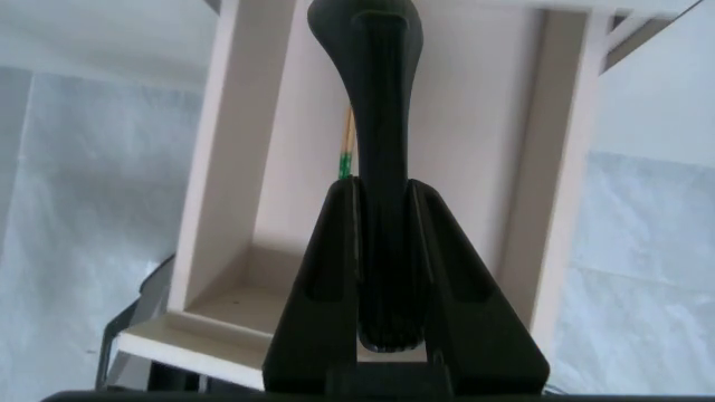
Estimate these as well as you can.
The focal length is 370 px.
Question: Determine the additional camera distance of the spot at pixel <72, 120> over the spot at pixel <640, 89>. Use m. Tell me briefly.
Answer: Approximately 0.602 metres.

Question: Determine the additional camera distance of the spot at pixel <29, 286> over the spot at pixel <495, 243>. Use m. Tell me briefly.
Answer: Approximately 0.560 metres.

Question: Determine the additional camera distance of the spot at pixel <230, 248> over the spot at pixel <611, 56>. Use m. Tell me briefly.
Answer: Approximately 0.115 metres.

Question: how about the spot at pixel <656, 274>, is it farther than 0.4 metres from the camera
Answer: yes

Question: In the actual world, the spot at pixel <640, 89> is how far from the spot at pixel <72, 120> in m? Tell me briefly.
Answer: Around 1.257 metres, point to point.

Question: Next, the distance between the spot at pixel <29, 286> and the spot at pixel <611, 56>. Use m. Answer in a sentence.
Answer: That's roughly 1.412 metres.

